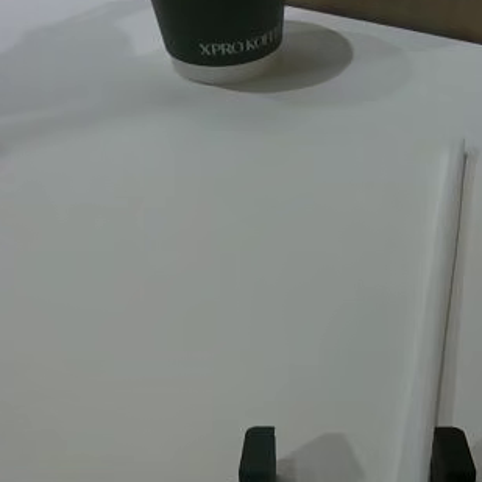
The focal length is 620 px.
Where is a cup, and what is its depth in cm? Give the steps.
Position in the image: (217, 2)
Endpoints: (156, 17), (283, 17)
Span in pixels = 283 - 156 = 127 px
Physical span: about 6.6 cm
Depth = focal length * physical span / span in pixels = 620 * 6.6 / 127 = 32.2 cm
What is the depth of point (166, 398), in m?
0.202
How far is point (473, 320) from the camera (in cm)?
22.5
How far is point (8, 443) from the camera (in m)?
0.190
